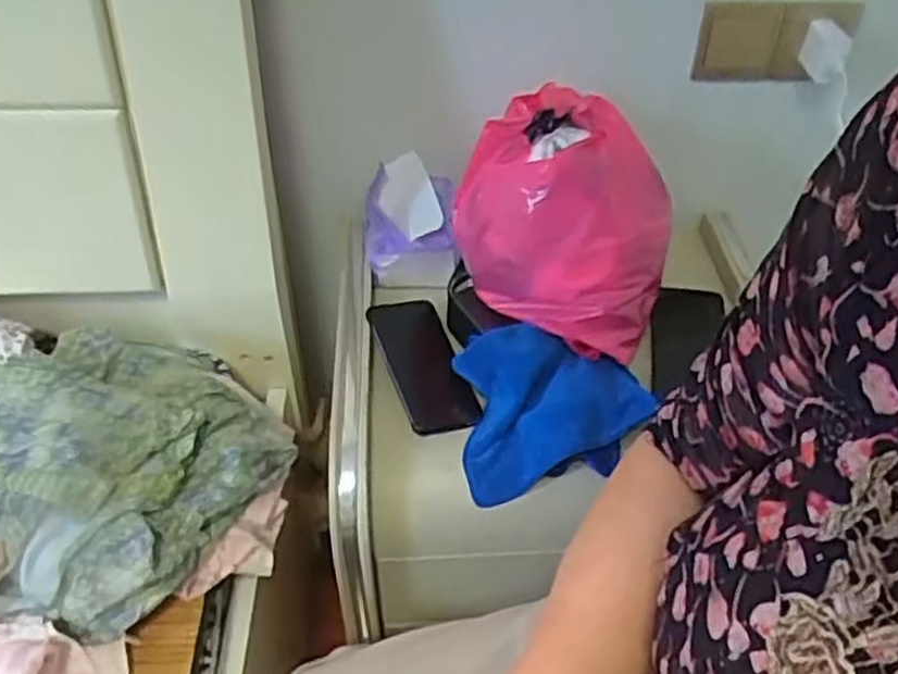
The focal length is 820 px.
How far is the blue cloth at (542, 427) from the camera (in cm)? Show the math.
Edge pixels: (452, 363), (656, 404)
Real size ≈ 20.5 cm
Size in the image = √((656 - 452)² + (404 - 363)²) = 208 px
Depth = focal length × real size / size in the image = 820 × 20.5 / 208 = 80.8 cm
